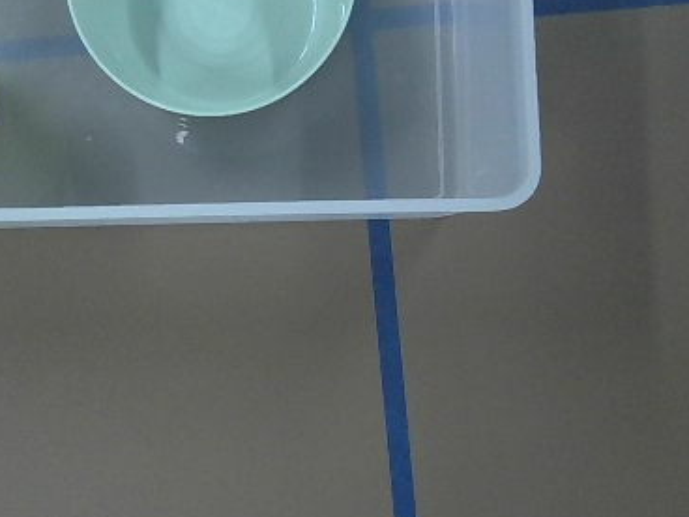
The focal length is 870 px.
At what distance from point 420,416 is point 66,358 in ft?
0.534

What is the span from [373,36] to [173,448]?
0.688ft

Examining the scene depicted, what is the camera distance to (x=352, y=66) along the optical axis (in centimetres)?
40.5

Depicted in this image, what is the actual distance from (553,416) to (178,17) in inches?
9.83

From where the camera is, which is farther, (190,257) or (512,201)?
(190,257)

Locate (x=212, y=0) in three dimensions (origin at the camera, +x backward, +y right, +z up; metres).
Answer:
(-0.401, -0.061, 0.119)

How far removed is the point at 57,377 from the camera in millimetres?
388

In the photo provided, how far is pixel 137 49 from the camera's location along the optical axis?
39.6cm

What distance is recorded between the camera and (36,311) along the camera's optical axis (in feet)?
1.277

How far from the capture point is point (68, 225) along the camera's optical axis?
0.387 m

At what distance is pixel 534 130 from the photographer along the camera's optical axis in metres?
0.307

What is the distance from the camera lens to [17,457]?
0.384m

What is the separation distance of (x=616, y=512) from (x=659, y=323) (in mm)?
88

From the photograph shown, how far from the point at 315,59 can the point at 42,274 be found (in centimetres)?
15.7

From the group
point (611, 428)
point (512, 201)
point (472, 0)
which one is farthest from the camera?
point (611, 428)

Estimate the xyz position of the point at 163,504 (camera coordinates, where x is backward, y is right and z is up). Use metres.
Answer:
(-0.387, -0.082, -0.111)

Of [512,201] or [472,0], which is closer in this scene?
[512,201]

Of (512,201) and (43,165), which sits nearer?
(512,201)

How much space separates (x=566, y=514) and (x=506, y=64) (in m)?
0.203

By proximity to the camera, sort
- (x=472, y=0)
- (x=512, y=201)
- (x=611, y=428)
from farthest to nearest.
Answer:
1. (x=611, y=428)
2. (x=472, y=0)
3. (x=512, y=201)

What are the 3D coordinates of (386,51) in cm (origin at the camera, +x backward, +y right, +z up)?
(-40.6, 1.9, 9.5)

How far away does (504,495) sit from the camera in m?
0.395

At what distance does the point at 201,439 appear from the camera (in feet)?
1.278
